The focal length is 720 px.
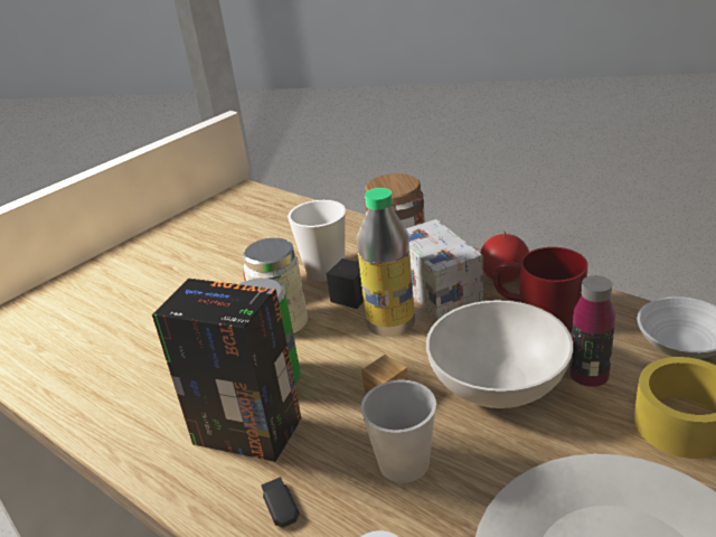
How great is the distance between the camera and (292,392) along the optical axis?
0.750 metres

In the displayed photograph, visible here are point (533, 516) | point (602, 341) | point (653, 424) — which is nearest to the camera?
point (533, 516)

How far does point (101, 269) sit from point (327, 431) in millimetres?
526

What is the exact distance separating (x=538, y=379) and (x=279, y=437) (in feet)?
0.942

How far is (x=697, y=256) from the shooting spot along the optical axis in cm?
220.0

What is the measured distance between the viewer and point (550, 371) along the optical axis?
2.539 ft

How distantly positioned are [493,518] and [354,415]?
204 mm

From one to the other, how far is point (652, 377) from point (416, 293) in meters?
0.325

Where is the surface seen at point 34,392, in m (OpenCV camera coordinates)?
(-0.383, 0.147, 0.871)

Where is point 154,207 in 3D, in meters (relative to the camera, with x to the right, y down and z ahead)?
(-0.335, -0.101, 1.204)

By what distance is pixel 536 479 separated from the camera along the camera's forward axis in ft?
2.156

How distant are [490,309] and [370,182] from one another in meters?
0.293

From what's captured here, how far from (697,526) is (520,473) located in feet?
0.521

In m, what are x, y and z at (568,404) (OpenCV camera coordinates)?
(0.224, 0.145, 0.753)

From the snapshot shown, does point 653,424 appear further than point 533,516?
Yes

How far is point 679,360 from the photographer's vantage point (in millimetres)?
721

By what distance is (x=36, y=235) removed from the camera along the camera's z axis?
106.2 centimetres

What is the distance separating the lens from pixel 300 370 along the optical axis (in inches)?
32.99

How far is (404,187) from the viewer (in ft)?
3.294

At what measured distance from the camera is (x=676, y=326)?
0.836 meters

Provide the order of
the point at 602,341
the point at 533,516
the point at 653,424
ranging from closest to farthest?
the point at 533,516
the point at 653,424
the point at 602,341
